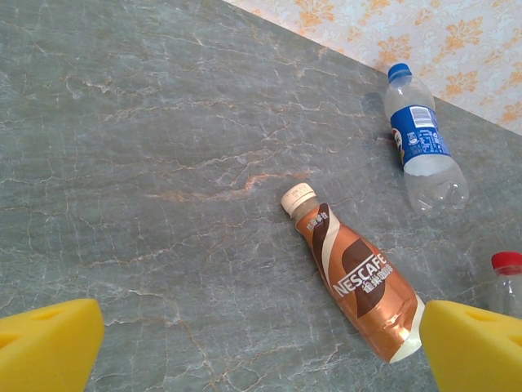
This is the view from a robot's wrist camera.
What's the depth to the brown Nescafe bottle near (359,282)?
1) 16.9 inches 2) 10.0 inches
2
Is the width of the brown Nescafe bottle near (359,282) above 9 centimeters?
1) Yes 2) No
2
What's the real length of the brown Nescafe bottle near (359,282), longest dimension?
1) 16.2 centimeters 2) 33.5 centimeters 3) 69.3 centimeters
1
